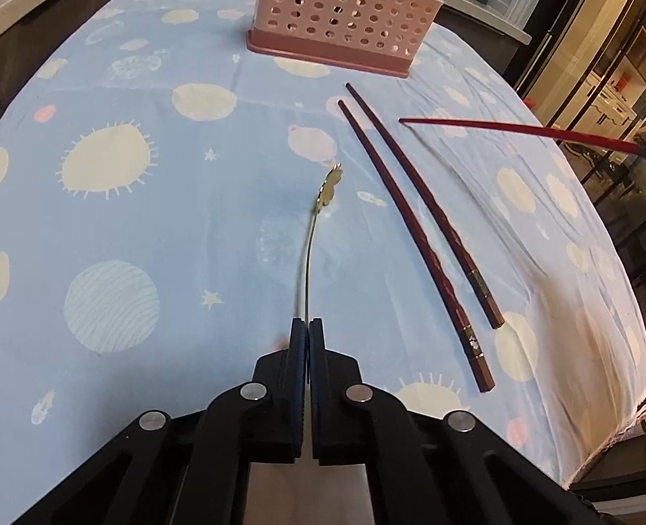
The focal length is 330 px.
### which is nearer, the gold spoon at (327,193) or the spot at pixel (134,405)
the spot at pixel (134,405)

### Give an estimate of the distance between the tablecloth at (147,227) and the gold spoon at (327,193). (Unit: inches)
approx. 4.0 inches

### Along the camera's viewing axis, how much farther is the spot at pixel (69,278) than the spot at pixel (60,409)? (Unit: inches)
approx. 1.1 inches

